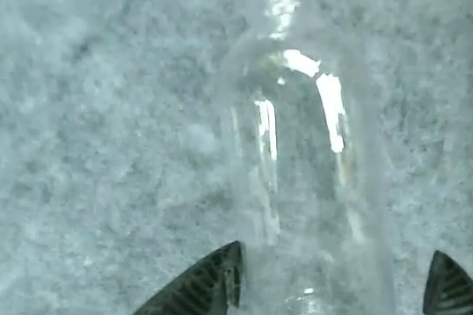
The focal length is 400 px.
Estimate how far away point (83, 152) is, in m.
0.125
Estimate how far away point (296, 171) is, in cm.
13.0
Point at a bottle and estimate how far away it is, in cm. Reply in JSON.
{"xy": [300, 123], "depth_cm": 12.9}
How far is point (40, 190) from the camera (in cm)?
12.6
